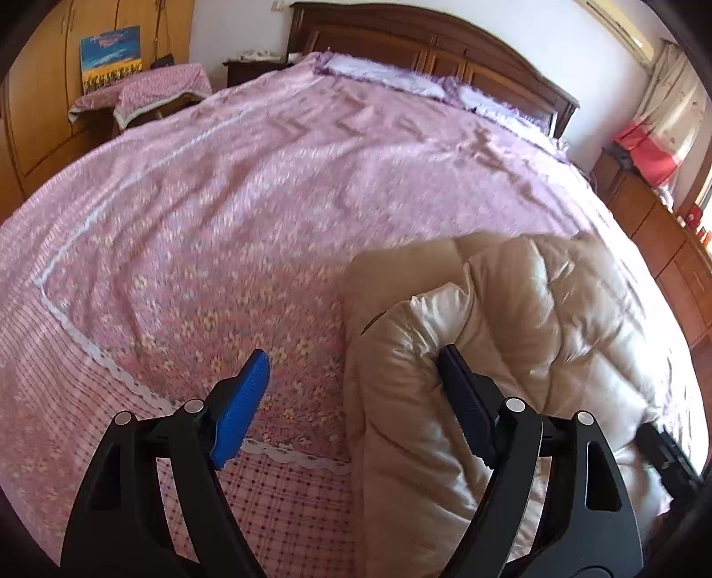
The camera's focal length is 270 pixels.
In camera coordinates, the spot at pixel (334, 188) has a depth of 12.1 in.
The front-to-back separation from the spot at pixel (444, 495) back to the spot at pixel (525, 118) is 47.9 in.
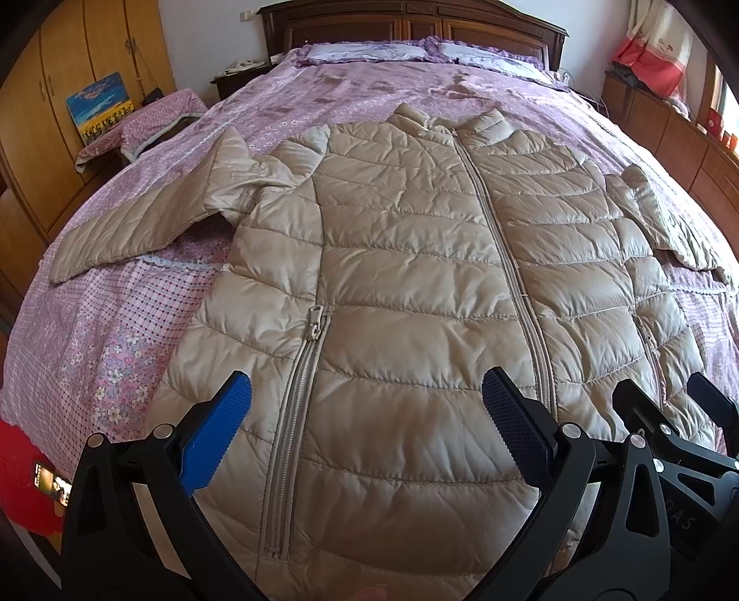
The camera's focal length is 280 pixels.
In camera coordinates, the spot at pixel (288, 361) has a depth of 5.9 in.
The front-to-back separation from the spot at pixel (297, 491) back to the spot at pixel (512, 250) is 3.6 in.
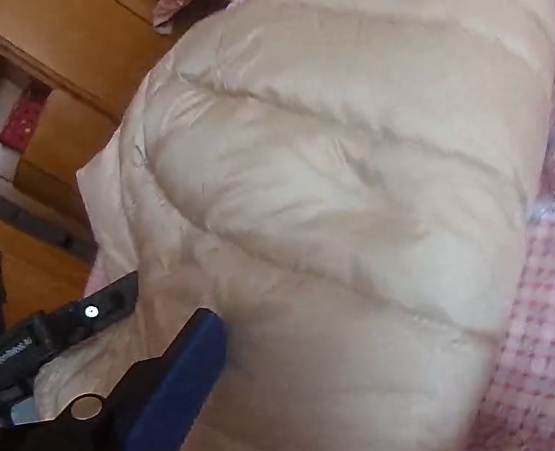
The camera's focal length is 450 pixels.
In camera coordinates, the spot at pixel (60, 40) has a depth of 63.4 in.
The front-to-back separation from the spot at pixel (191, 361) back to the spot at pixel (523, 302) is 1.0 in.
